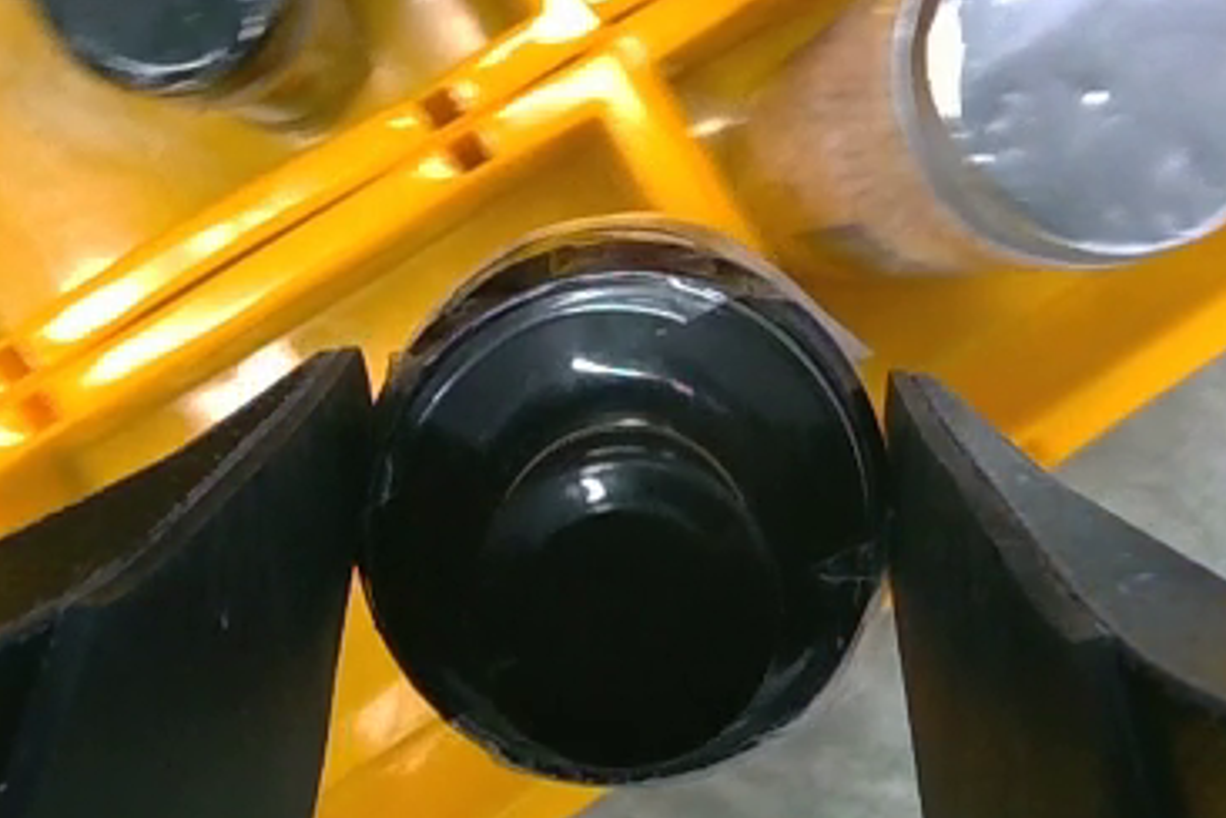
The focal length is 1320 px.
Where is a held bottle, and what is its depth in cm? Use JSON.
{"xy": [621, 494], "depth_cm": 11.7}
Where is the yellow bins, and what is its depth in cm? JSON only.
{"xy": [460, 98], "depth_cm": 24.2}
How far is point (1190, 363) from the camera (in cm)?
26.7
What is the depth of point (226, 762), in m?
0.095
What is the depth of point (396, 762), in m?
0.298
